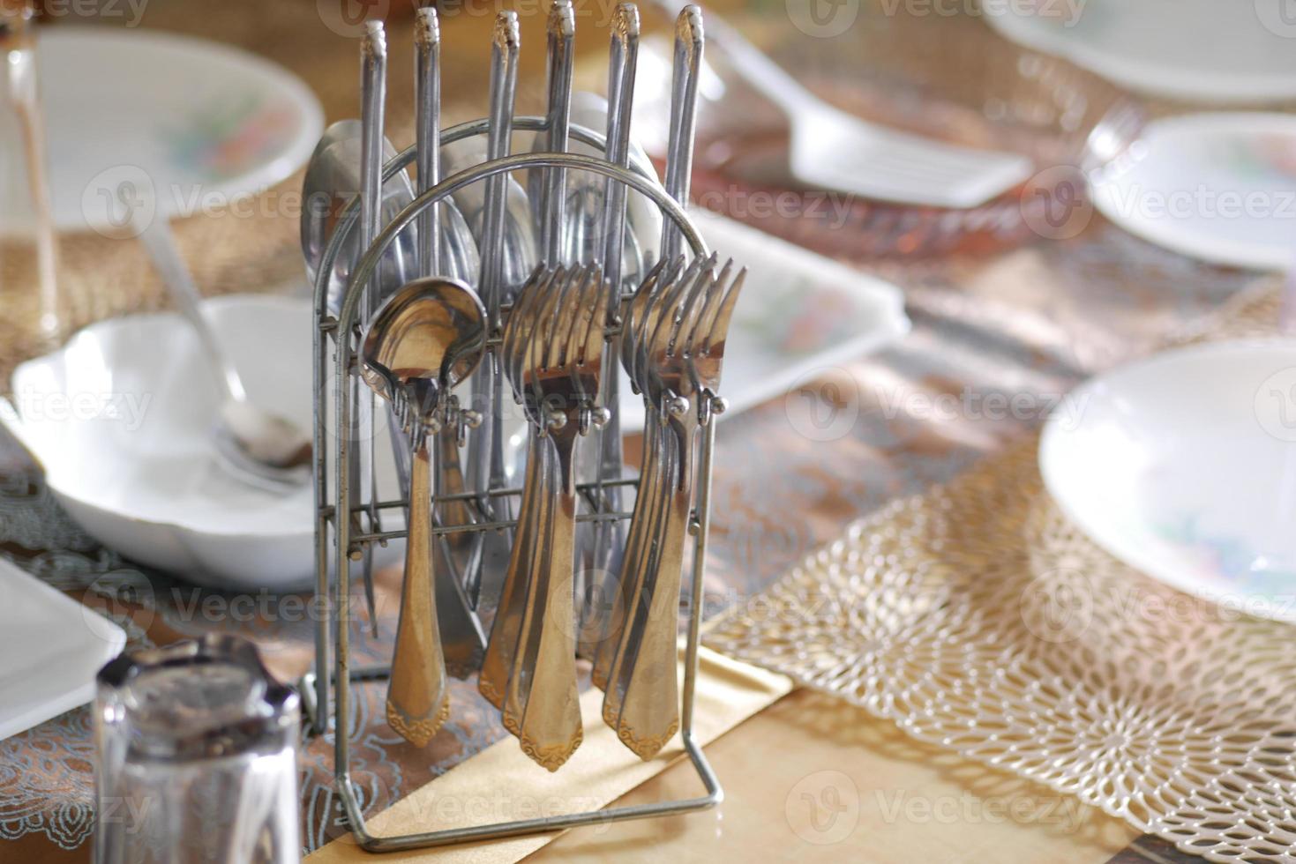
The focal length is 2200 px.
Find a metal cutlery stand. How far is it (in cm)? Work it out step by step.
Position in the image: (348, 521)
Opposite edges: (456, 127), (456, 842)
Size in pixels = 842 - 127 = 715 px
Actual size: about 26.9 cm
Depth = focal length * actual size / size in pixels = 2200 * 26.9 / 715 = 82.8 cm
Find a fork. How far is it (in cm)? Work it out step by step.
Position in the image: (682, 412)
Opposite edges: (639, 754), (713, 256)
Size in pixels = sqrt((713 - 639)^2 + (754 - 256)^2) = 503 px
Actual size: about 18.7 cm
Depth = focal length * actual size / size in pixels = 2200 * 18.7 / 503 = 81.8 cm
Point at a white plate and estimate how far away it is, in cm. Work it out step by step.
Position in the image: (165, 121)
Opposite edges: (46, 118), (320, 126)
Size in pixels = sqrt((320 - 46)^2 + (126 - 118)^2) = 274 px
Actual size: about 16.7 cm
Depth = focal length * actual size / size in pixels = 2200 * 16.7 / 274 = 134.1 cm
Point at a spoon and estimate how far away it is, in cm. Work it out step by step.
Position in the image: (419, 394)
Opposite edges: (415, 744), (430, 278)
Size in pixels = sqrt((430 - 415)^2 + (744 - 278)^2) = 466 px
Actual size: about 16.7 cm
Depth = focal length * actual size / size in pixels = 2200 * 16.7 / 466 = 78.8 cm
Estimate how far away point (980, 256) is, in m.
1.369
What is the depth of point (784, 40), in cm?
168.0
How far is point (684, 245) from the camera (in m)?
0.830
